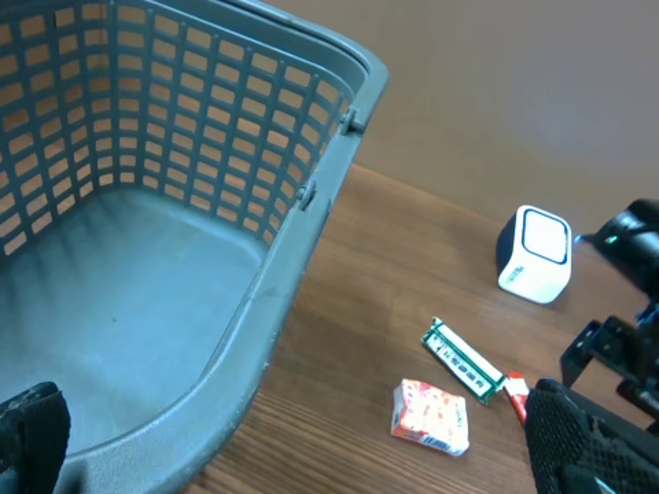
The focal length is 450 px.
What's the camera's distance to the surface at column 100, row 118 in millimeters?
476

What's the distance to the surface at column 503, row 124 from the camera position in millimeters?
728

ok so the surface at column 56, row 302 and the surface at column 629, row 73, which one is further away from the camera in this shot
surface at column 629, row 73

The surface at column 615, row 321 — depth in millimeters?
462

